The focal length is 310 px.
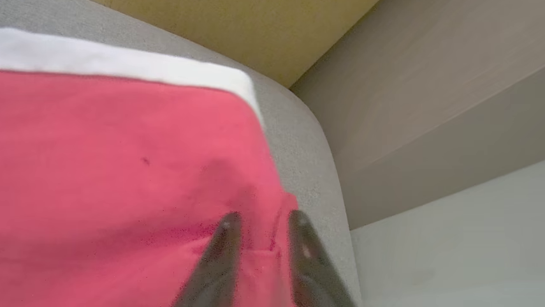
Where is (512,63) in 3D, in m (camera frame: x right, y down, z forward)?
(0.229, -0.085, 0.315)

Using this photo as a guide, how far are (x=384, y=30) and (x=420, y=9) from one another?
0.046m

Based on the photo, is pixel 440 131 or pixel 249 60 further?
pixel 249 60

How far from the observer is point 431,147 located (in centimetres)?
37.1

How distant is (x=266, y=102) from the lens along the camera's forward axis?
377mm

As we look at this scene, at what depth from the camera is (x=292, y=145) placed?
1.195 ft

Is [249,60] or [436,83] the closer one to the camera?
[436,83]

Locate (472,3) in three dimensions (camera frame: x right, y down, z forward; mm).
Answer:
(212, -158, 356)

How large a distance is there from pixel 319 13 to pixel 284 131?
148 mm

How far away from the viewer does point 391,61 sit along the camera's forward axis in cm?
42.1

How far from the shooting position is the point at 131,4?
0.371 meters

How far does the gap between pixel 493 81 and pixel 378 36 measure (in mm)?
159

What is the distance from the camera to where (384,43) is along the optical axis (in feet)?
1.413

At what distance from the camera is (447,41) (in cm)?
37.0

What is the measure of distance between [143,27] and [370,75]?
0.286 meters

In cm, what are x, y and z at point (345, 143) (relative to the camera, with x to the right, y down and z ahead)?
(10.3, -1.3, 45.6)

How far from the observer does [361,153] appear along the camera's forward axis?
0.431 m

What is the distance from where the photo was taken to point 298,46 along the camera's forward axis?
43.6 centimetres

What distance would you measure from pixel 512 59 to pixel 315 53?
22.2 cm

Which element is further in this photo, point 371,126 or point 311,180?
point 371,126

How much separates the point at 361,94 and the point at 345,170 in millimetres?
106
